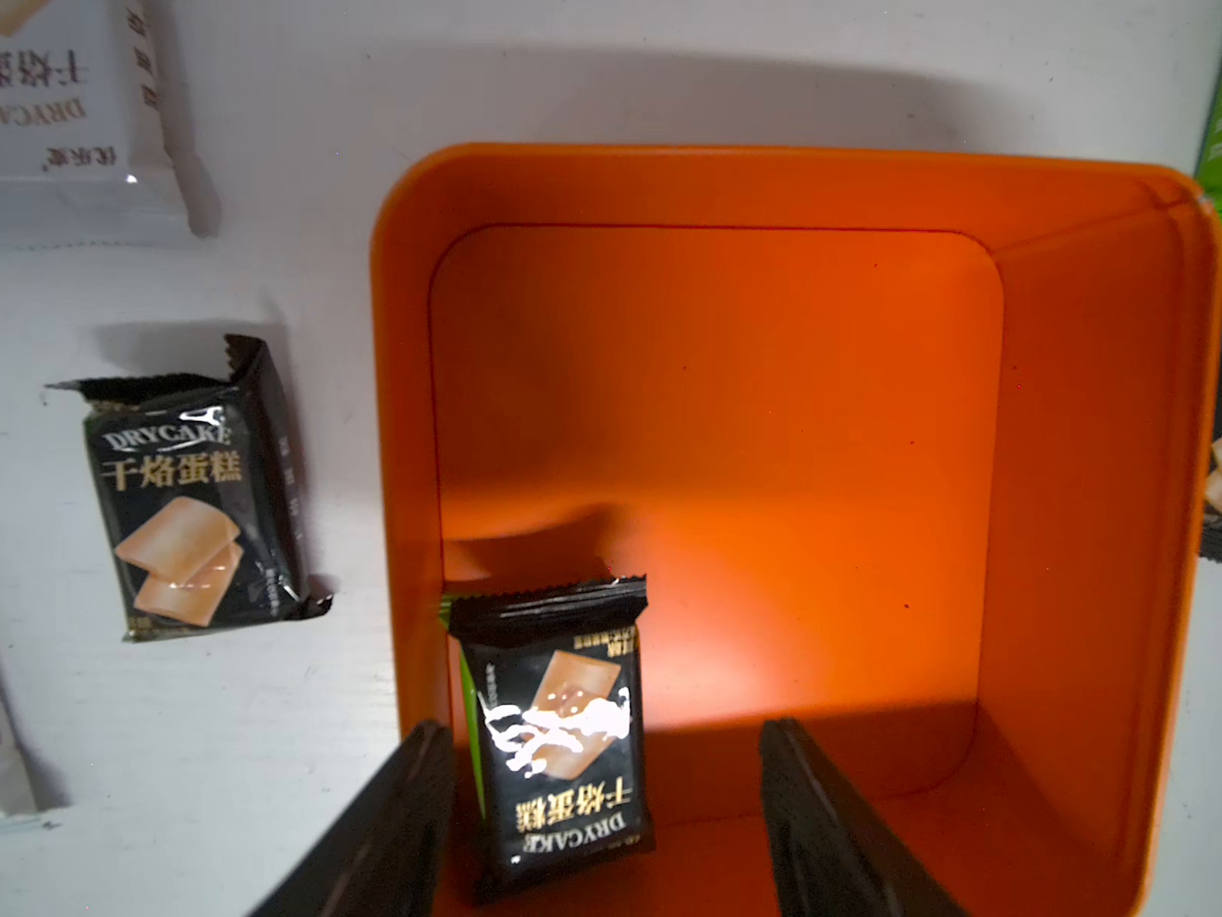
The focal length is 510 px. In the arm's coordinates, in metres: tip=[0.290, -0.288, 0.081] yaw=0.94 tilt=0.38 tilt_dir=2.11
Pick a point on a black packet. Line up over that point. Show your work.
Black packet: at (191, 492)
Spot straight below the gripper: (588, 642)
Error right in the image ≈ -0.100 m
Error up in the image ≈ 0.036 m
Image right, in the arm's axes = (cos(yaw), sin(yaw)) = (cos(0.94), sin(0.94)) = (0.590, 0.808)
Image up, in the arm's axes = (-sin(yaw), cos(yaw)) = (-0.808, 0.590)
Move = error right × image right + error up × image up = -0.100 × (0.590, 0.808) + 0.036 × (-0.808, 0.590) = (-0.088, -0.060) m
Goal = tip + move = (0.290, -0.288) + (-0.088, -0.060) = (0.202, -0.348) m
Distance to move = √((-0.088)² + (-0.060)²) = 0.107 m
Lined up already (within 0.02 m)? 0.107 ≥ 0.02, so no
